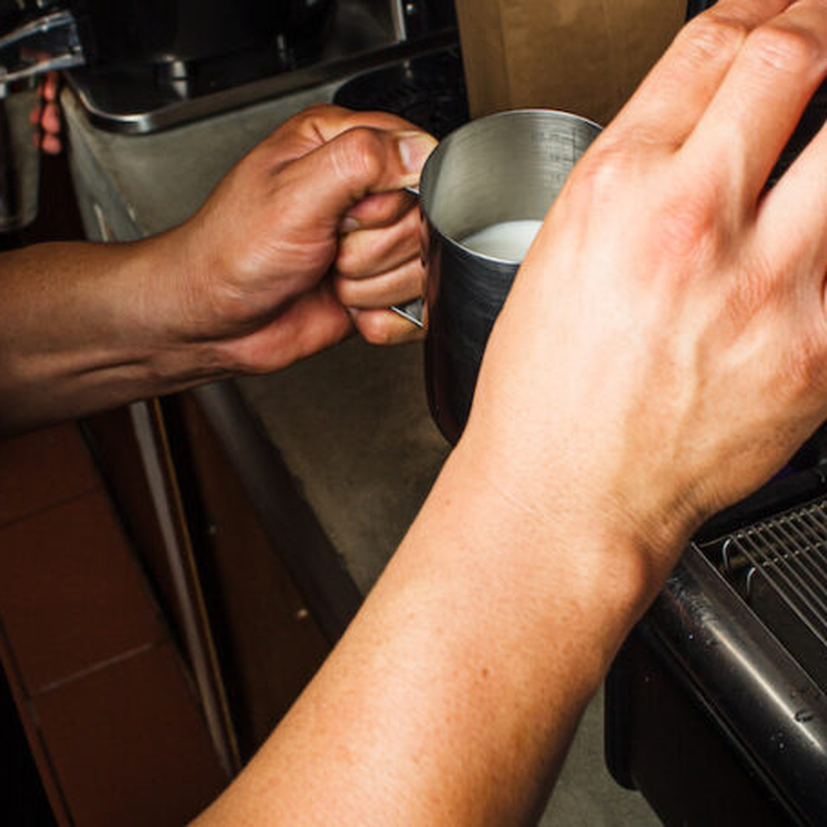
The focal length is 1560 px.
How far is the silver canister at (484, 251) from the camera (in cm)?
71.3
